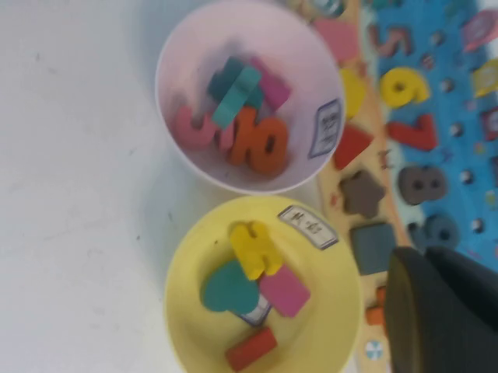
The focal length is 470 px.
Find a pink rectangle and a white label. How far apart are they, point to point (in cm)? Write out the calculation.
Pink rectangle: pixel (285, 290), depth ≈ 30.9 cm
White label: pixel (307, 225), depth ≈ 30.0 cm
Difference across the image ≈ 4.5 cm
Depth difference = 30.9 - 30.0 = 0.9 cm
Total distance = sqrt(difference across the image^2 + depth difference^2) = sqrt(4.5^2 + 0.9^2) = 4.6 cm
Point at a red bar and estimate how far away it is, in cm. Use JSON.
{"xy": [250, 350], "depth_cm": 29.4}
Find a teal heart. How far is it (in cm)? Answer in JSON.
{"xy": [227, 288], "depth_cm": 29.6}
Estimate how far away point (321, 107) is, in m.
0.32
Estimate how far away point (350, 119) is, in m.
0.35
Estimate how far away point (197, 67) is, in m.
0.32
